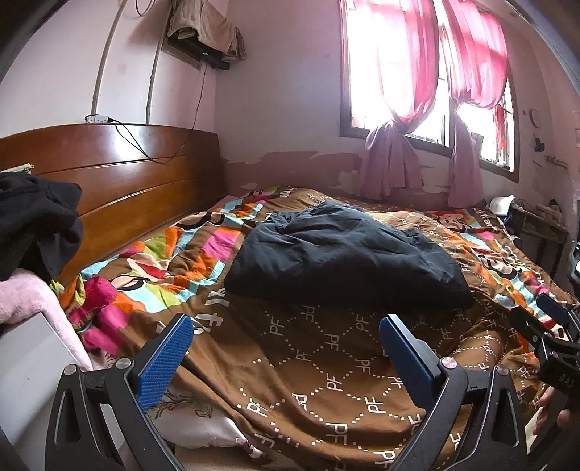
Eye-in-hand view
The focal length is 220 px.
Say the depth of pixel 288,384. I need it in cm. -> Approximately 27.5 cm
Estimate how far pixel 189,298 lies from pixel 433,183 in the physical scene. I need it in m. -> Approximately 1.719 m
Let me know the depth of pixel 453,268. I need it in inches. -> Approximately 16.0 in
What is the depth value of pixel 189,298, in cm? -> Approximately 46.6 cm
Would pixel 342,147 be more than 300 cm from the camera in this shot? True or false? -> False
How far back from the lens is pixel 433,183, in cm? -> Approximately 136.7 cm
